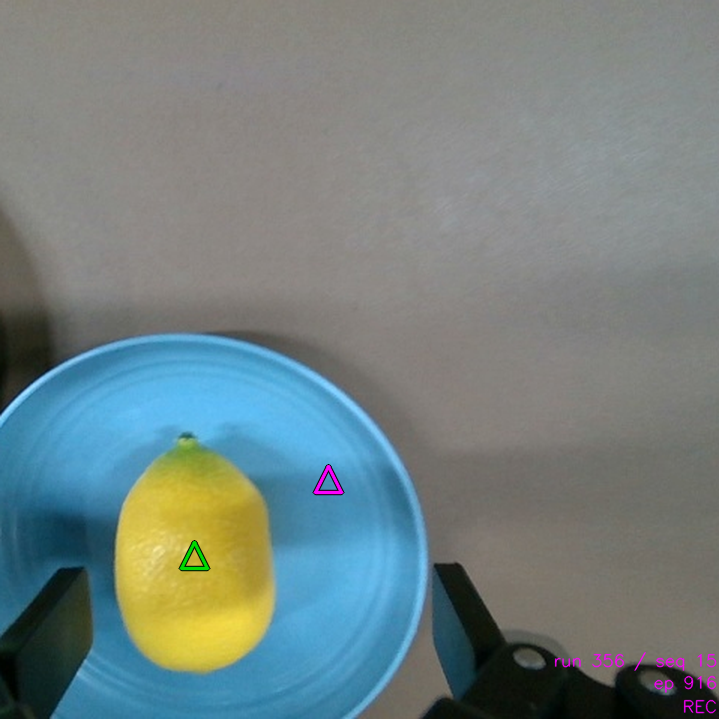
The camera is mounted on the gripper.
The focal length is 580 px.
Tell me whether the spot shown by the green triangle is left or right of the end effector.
left
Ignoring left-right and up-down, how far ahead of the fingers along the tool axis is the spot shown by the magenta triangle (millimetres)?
82
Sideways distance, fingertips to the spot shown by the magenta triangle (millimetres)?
right: 23
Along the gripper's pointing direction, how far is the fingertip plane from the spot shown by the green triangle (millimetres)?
36
